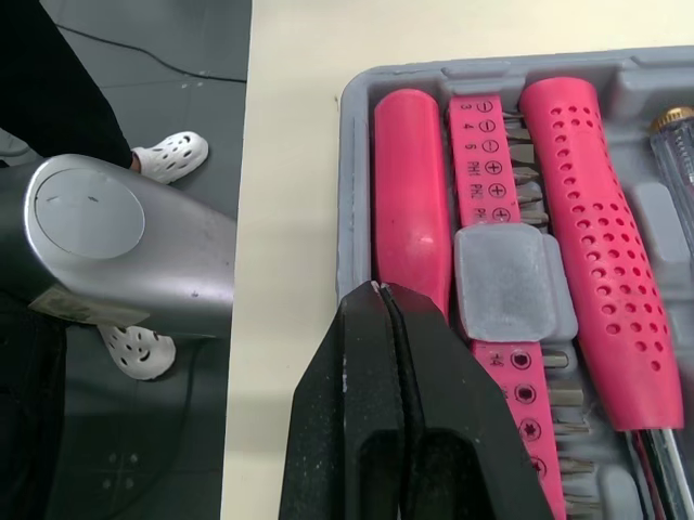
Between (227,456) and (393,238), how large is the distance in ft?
0.235

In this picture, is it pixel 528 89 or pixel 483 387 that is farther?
pixel 528 89

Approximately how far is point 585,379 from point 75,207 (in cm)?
23.8

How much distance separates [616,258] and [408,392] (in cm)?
7.4

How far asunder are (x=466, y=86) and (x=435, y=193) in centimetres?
4.1

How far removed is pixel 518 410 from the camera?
9.4 cm

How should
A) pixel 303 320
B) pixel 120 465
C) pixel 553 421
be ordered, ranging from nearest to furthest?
pixel 553 421 < pixel 303 320 < pixel 120 465

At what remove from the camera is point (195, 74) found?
102.8 centimetres

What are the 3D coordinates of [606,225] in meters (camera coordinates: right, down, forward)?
(0.067, -0.010, 0.107)

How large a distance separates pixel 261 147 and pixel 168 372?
2.438 feet

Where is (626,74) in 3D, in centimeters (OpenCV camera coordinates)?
(8.4, -5.7, 12.4)

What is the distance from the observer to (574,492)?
9.2cm

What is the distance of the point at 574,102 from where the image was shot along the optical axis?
12.2 cm

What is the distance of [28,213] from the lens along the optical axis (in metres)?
0.205

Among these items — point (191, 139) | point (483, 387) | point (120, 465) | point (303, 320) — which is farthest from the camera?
point (191, 139)

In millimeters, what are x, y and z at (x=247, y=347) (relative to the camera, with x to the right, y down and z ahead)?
(-27, 23, 122)

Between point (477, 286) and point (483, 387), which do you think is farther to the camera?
point (477, 286)

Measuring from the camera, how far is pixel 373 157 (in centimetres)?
13.2

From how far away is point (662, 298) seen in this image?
109 millimetres

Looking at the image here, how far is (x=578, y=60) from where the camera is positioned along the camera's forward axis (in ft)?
0.416

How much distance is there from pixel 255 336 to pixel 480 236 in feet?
0.223

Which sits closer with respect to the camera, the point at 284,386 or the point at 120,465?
the point at 284,386

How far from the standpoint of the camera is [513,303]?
0.337 ft
